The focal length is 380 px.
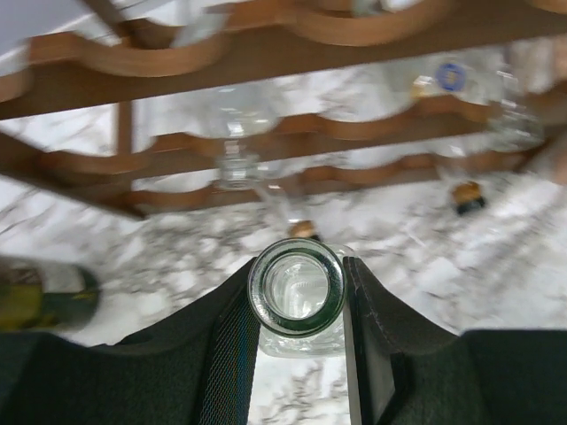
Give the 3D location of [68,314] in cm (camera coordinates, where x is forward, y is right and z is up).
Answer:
(39.3, -20.9, -10.0)

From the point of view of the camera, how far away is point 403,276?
1.226ft

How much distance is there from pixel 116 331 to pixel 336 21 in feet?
1.27

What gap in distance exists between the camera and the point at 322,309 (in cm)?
11.7

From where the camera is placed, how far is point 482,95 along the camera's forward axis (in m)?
0.25

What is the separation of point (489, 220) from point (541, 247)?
56 millimetres

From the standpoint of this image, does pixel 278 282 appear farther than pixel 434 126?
No

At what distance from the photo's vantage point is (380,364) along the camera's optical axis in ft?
0.21

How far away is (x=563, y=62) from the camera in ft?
1.24

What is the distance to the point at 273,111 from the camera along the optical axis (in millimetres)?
280

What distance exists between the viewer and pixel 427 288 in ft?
1.20

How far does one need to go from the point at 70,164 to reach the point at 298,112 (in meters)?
0.23

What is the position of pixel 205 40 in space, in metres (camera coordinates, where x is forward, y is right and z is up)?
(0.178, -0.035, 0.078)

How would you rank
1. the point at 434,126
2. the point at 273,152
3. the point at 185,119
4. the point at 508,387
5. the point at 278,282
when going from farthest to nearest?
the point at 185,119
the point at 273,152
the point at 434,126
the point at 278,282
the point at 508,387

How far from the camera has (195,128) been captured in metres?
0.46

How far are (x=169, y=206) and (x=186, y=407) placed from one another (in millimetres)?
373

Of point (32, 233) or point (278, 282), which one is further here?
point (32, 233)
